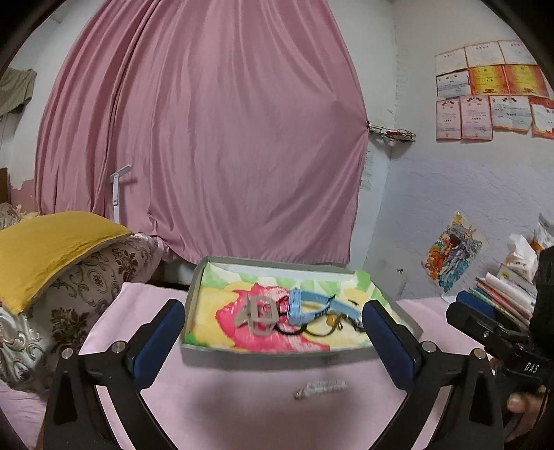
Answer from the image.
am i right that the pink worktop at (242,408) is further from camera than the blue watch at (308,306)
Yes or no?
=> No.
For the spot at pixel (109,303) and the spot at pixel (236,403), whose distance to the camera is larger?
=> spot at pixel (109,303)
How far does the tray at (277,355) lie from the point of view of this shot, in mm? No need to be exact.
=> 194
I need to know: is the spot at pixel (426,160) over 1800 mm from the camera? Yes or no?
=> No.
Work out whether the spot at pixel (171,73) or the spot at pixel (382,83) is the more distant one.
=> spot at pixel (382,83)
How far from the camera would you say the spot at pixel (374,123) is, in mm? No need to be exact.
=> 1171
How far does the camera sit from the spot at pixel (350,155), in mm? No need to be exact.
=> 1216
